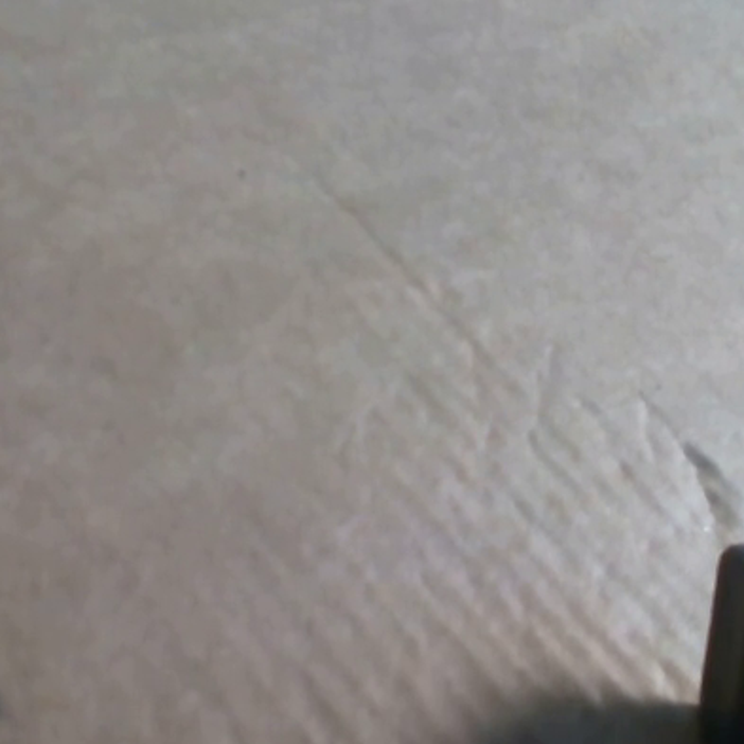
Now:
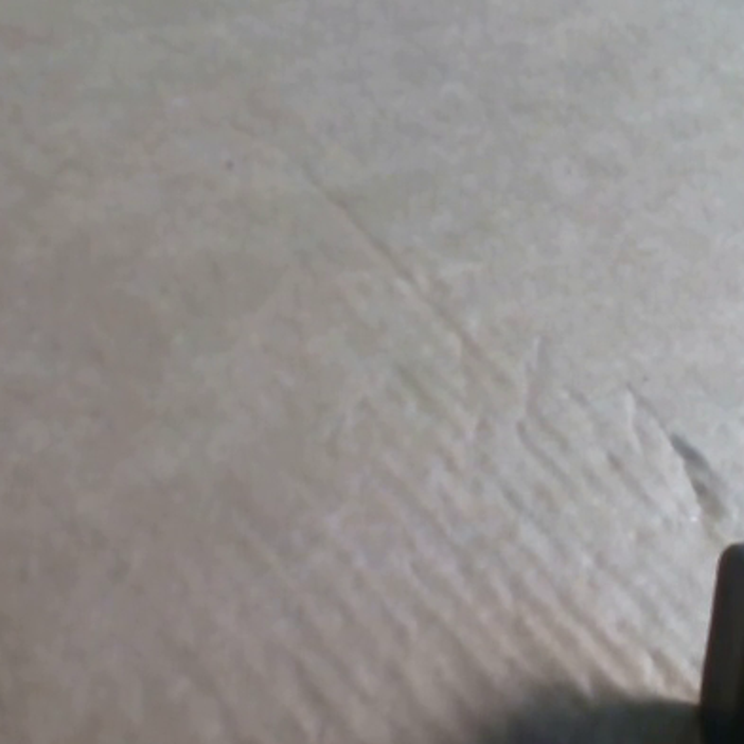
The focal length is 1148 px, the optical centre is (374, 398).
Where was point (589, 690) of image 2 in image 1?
[600, 700]
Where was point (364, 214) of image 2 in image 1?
[376, 223]
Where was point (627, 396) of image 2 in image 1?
[640, 405]
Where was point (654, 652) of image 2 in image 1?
[665, 663]
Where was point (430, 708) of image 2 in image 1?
[440, 721]
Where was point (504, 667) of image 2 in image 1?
[514, 678]
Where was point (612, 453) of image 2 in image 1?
[624, 462]
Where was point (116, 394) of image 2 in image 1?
[127, 406]
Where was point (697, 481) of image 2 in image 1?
[710, 490]
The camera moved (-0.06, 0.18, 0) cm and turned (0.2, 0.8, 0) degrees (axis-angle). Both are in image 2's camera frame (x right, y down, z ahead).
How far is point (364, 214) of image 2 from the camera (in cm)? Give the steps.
Match in image 1: (376, 223)
Lens distortion: small
Without the rotation = (376, 223) rotated by (-0.2, -0.8, 0) degrees = (360, 227)
Shift in y = 227 - 214 = 13 px
Pixels from centre = 227 - 398 = -171 px
Depth = (focal length * move down - pixels from centre * move ahead) / shift = (1148 * 0.18 - (-171) * 0) / 13 = (206.64 - 0) / 13 = 206.64 / 13 = 15.9 cm
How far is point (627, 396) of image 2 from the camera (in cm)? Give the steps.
Match in image 1: (640, 405)
Lens distortion: small
Without the rotation = (640, 405) rotated by (-0.2, -0.8, 0) degrees = (623, 409)
Shift in y = 409 - 396 = 13 px
Pixels from centre = 409 - 398 = 11 px
Depth = (focal length * move down - pixels from centre * move ahead) / shift = (1148 * 0.18 - 11 * 0) / 13 = (206.64 - 0) / 13 = 206.64 / 13 = 15.9 cm
